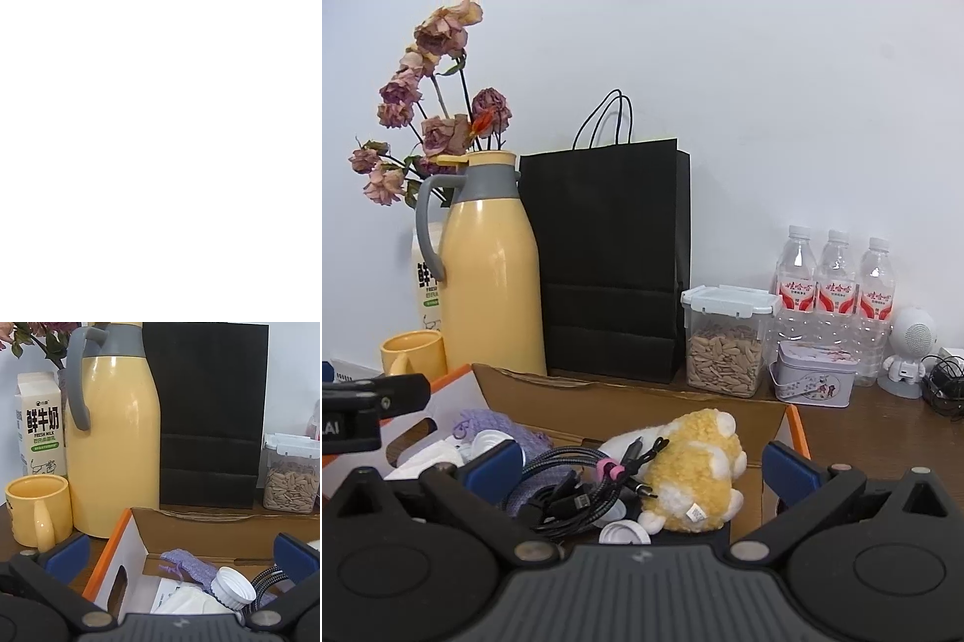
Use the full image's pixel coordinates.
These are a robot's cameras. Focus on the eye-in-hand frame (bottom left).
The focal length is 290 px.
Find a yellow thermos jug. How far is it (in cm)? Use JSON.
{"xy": [113, 453], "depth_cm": 36.3}
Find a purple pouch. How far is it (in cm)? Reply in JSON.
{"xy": [189, 563], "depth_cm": 25.6}
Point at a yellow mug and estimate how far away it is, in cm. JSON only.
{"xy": [38, 515], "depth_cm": 31.0}
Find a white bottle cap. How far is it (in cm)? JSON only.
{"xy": [233, 587], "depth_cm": 22.2}
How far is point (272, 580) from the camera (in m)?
0.240
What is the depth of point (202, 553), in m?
0.350
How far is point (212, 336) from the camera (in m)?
0.452
